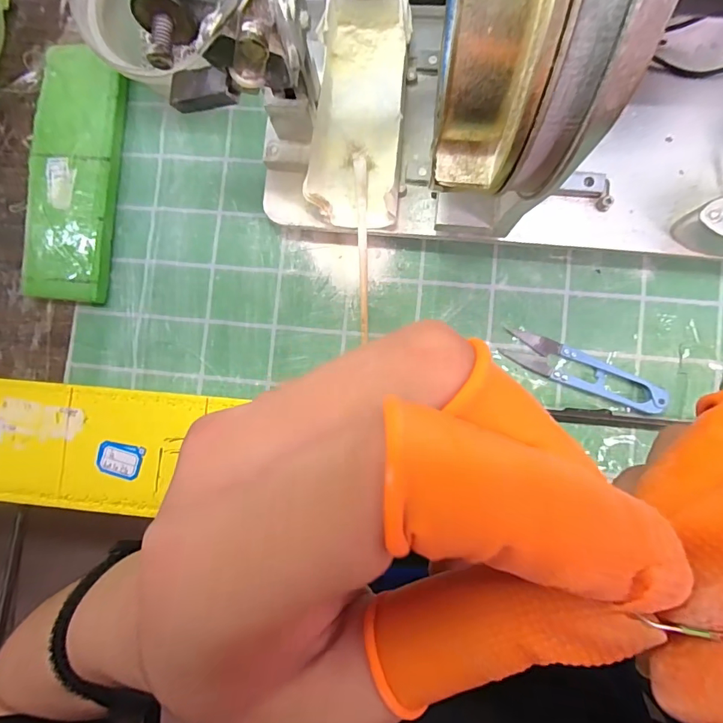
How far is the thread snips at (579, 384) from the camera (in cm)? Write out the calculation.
Edge pixels: (498, 348), (662, 413)
Real span ≈ 11.3 cm
Span in the image = √((662 - 498)² + (413 - 348)²) = 176 px
Focal length ≈ 420 px
Distance = focal length · real span / span in the image = 420 · 11.3 / 176 = 27.0 cm
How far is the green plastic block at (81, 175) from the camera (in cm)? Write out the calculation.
Edge pixels: (84, 45), (59, 300)
Real span ≈ 18.0 cm
Span in the image = √((84 - 59)² + (300 - 45)²) = 256 px
Distance = focal length · real span / span in the image = 420 · 18.0 / 256 = 29.5 cm
